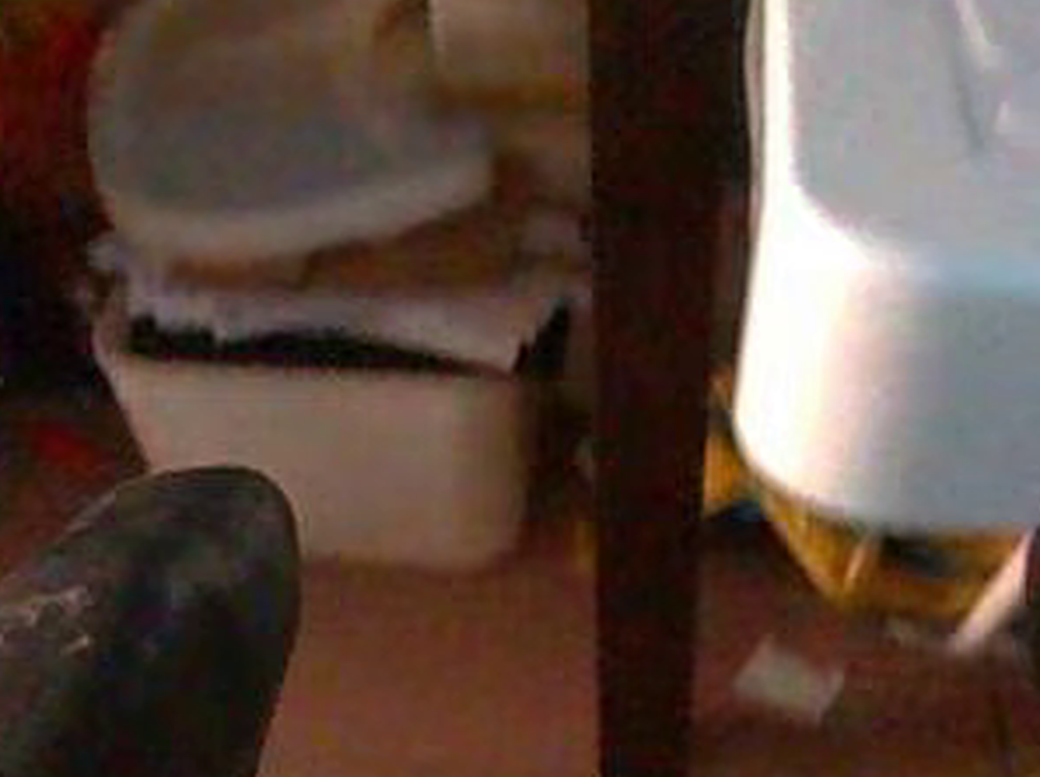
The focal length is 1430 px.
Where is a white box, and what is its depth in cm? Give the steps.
Pixel: (404, 467)
Opposite edges: (128, 415), (525, 486)
Apparent span = sqrt((525 - 128)^2 + (486 - 415)^2) = 403 px
Real span ≈ 29.1 cm
Depth = focal length * real span / apparent span = 1430 * 29.1 / 403 = 103.3 cm
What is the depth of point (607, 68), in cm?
62.2
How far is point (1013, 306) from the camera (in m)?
0.18
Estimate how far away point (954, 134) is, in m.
0.20
